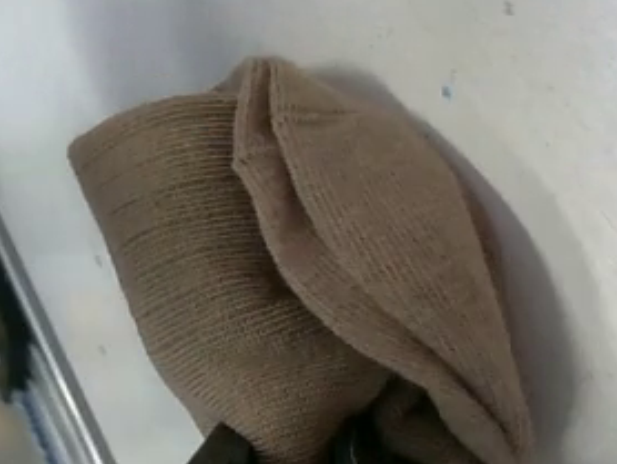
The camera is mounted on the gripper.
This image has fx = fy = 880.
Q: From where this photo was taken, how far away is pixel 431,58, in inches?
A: ~5.2 in
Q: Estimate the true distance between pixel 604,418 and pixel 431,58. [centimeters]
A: ~5.8 cm
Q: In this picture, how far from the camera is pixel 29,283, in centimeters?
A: ~38.0 cm
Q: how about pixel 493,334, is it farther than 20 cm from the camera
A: no
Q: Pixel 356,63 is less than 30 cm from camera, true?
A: yes
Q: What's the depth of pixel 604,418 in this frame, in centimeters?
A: ~11.7 cm
